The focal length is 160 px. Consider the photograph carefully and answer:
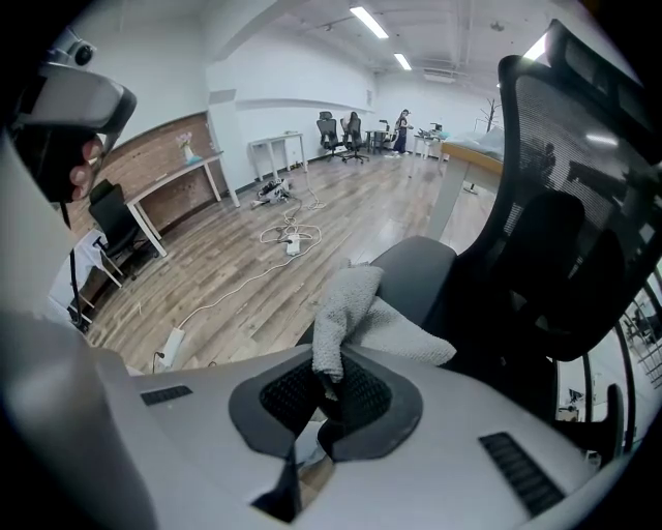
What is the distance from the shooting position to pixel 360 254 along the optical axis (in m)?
1.104

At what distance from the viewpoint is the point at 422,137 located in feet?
6.241

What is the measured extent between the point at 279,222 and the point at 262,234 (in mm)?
231

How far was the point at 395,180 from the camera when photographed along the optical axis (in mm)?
2278

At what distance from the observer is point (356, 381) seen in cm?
7.6

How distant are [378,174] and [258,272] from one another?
8.635 feet

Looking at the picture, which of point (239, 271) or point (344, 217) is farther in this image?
point (344, 217)

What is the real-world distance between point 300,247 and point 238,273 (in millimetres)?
503

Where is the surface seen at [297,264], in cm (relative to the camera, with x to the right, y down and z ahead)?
(-24.7, -1.7, 106.4)

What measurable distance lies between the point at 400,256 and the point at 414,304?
0.067m

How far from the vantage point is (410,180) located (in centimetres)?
229.4

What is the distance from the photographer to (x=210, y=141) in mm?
1561

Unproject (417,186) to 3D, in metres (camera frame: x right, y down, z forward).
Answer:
(1.318, -1.253, 2.100)

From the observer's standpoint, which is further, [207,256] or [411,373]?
[207,256]

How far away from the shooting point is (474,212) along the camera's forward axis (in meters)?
1.563

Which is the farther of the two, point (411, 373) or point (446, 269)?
point (446, 269)

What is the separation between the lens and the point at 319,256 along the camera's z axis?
1112mm

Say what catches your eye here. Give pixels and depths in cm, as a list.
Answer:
- armrest (418, 268): 16.4 cm
- grey cloth (357, 311): 11.3 cm
